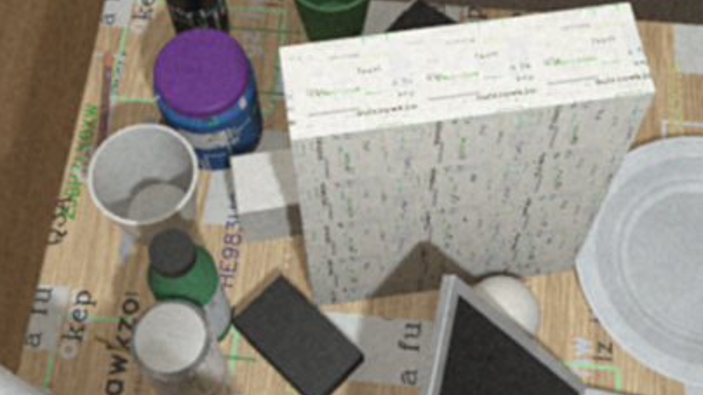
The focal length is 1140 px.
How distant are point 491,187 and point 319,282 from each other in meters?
0.177

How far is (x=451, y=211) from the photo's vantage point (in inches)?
29.17

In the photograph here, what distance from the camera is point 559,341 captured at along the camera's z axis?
0.872 m

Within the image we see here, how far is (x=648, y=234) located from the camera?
35.43 inches

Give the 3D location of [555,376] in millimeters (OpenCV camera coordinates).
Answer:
(141, 123, 805)

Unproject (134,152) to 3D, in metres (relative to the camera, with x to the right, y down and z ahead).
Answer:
(-0.166, -0.035, 0.879)

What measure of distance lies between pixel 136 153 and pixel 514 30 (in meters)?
0.360

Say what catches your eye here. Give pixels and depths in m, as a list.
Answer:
- cup [145, 181]: 0.914 m
- box [298, 341]: 0.851 m
- pencil [105, 100]: 0.949 m

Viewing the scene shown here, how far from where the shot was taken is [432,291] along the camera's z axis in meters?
0.889

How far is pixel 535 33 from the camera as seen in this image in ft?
2.080

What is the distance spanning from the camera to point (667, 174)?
912 mm

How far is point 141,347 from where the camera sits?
0.737m

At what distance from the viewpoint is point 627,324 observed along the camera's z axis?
0.863 metres
